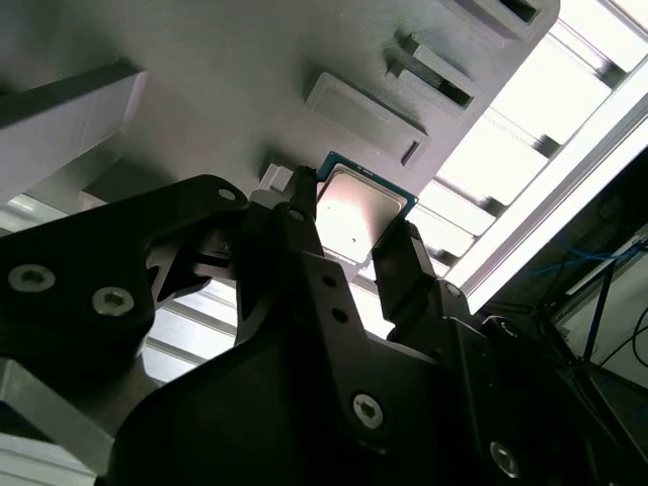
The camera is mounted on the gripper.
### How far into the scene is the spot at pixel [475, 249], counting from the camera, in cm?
23.5 cm

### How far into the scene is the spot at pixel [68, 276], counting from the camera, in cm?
6.9 cm

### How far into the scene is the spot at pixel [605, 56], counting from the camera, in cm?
18.0 cm

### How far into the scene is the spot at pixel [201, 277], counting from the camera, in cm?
11.3 cm

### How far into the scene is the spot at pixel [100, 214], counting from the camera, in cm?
8.6 cm

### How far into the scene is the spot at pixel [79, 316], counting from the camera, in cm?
6.4 cm

